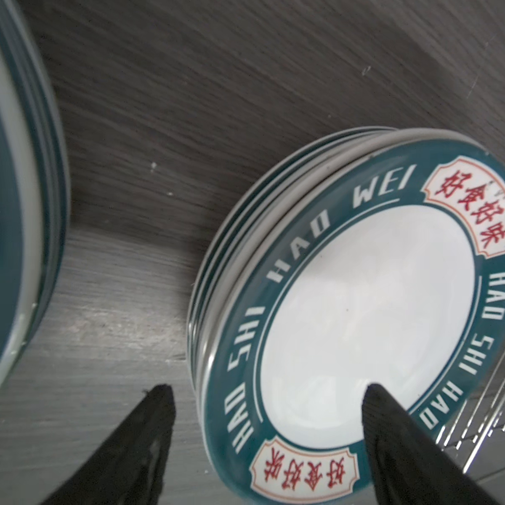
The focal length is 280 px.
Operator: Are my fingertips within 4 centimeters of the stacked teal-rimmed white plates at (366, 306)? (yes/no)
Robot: No
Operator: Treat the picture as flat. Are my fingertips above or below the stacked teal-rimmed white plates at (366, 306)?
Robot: Below
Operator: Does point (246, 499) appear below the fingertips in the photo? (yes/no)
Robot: Yes
